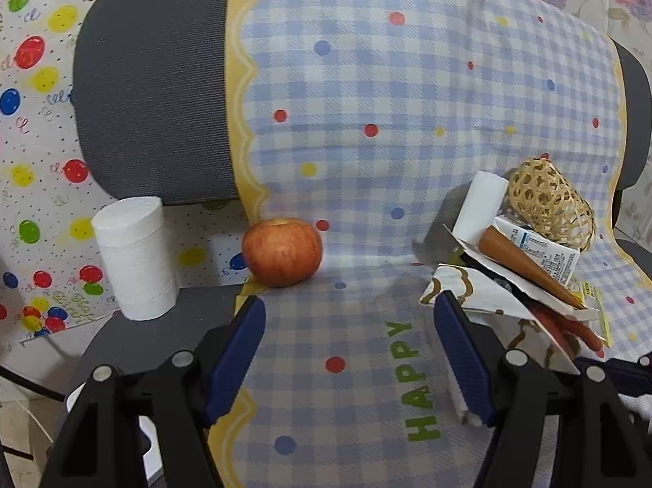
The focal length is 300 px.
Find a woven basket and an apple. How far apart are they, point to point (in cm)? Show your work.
Woven basket: at (542, 195), depth: about 26.9 cm
Apple: at (281, 249), depth: about 27.4 cm
Gap in the image plane: about 27.5 cm
Depth gap = 27.4 - 26.9 = 0.5 cm
Distance = sqrt(gap in the image plane^2 + depth gap^2) = sqrt(27.5^2 + 0.5^2) = 27.5 cm
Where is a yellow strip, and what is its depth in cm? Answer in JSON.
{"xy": [240, 68], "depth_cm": 22.5}
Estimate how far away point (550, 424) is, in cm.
14.6
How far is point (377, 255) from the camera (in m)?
0.354
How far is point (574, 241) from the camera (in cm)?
28.9
